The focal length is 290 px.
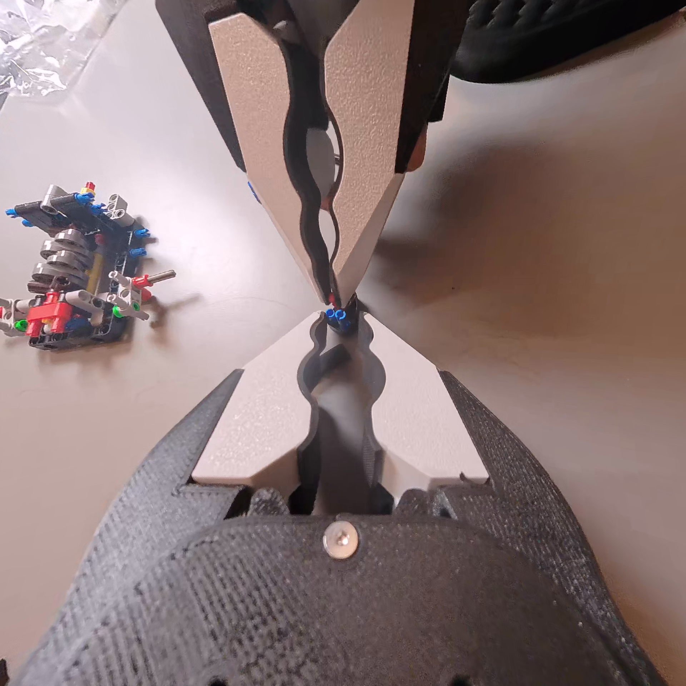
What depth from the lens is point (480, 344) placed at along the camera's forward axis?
145 mm

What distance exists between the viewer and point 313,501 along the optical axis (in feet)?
0.439

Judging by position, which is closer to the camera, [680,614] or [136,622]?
[136,622]

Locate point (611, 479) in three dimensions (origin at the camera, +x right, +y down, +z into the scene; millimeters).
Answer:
(112, 57, 120)

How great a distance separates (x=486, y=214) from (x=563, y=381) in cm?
10.0

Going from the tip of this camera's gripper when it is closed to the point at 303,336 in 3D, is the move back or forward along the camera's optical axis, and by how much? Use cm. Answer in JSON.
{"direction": "back", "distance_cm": 4.0}

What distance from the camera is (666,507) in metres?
0.114

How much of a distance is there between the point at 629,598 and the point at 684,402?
8.2 centimetres

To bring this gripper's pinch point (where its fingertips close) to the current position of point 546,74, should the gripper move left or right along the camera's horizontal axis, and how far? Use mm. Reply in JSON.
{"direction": "right", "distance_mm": 135}

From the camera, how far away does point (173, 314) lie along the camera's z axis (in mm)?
179

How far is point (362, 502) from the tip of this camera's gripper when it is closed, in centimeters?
9.0

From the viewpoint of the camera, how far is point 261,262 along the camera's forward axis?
181 mm

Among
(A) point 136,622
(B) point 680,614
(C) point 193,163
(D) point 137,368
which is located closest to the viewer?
(A) point 136,622

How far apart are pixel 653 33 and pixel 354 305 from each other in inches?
10.61

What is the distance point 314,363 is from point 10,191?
0.329 m

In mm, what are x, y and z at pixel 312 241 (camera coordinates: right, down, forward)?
(-13, -44, 126)

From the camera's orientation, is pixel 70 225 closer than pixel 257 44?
No

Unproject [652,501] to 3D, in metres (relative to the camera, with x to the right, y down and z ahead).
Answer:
(0.124, 0.064, 0.116)

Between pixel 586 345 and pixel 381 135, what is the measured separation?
13.2 centimetres

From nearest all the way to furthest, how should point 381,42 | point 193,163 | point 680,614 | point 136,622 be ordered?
1. point 136,622
2. point 381,42
3. point 680,614
4. point 193,163

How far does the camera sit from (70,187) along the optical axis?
0.232 metres

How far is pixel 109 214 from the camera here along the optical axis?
0.193 meters

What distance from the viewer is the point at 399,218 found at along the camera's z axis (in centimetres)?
17.6

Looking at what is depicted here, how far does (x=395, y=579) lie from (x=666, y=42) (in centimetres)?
33.3

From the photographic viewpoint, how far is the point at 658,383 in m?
0.128

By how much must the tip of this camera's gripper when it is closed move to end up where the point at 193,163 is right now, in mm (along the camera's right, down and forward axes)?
(-114, -122, 66)
